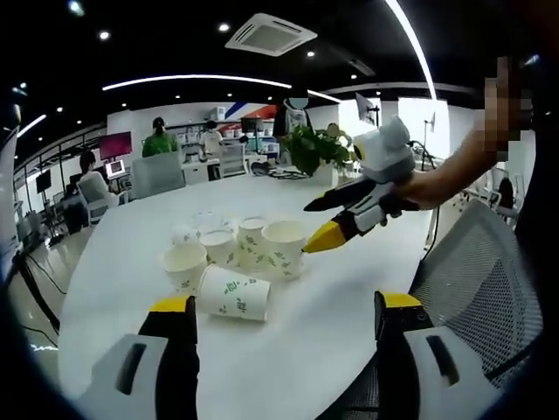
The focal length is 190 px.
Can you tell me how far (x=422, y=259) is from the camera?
299 mm

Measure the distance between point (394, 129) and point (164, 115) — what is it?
564.3 centimetres

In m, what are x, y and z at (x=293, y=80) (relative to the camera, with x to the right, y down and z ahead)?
(0.260, -3.725, 4.423)

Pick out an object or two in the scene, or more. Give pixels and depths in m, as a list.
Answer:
- tipped cup (233, 293): 0.198 m

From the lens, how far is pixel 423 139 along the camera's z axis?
12.929 feet

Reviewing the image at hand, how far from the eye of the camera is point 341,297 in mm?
250

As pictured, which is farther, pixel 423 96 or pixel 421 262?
pixel 423 96

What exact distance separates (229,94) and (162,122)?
3927mm

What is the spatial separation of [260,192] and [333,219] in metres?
0.667

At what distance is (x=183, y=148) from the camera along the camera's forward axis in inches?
174.62

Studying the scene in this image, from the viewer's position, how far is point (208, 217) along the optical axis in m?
0.572

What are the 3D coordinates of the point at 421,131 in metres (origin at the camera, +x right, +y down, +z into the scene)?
(4.007, -2.263, 3.917)

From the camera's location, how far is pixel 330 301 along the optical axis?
24.7 centimetres

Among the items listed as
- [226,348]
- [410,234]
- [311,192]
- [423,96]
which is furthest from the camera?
[423,96]

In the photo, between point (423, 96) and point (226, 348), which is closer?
point (226, 348)

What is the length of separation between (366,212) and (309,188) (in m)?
0.679

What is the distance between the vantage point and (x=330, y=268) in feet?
1.053

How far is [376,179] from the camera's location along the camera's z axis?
22.0cm
